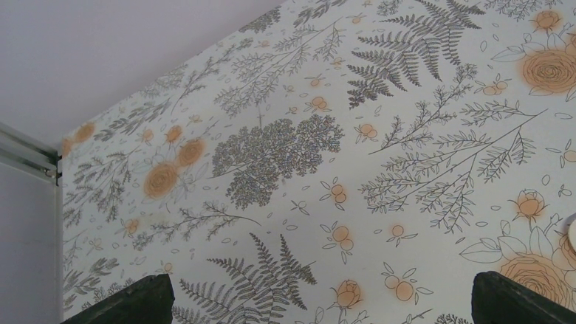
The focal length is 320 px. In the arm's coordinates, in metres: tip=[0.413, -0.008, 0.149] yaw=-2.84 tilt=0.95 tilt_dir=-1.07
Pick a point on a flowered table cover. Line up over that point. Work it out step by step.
Flowered table cover: at (364, 158)
Spot straight below the gripper: (378, 320)
Offset right in the picture ~ 0.001 m
Offset up in the picture ~ 0.124 m
Picture right, in the arm's axes = (cos(yaw), sin(yaw)) = (cos(-2.84), sin(-2.84)) = (-0.955, -0.297)
Picture up, in the arm's axes = (-sin(yaw), cos(yaw)) = (0.297, -0.955)
Move = offset right * picture right + offset up * picture up = 0.001 * (-0.955, -0.297) + 0.124 * (0.297, -0.955) = (0.036, -0.119) m
Target = tip + move = (0.413, -0.008) + (0.036, -0.119) = (0.449, -0.127) m
Length of the move = sqrt(0.036**2 + (-0.119)**2) = 0.124 m
Already lined up (within 0.02 m)? 0.124 >= 0.02, so no
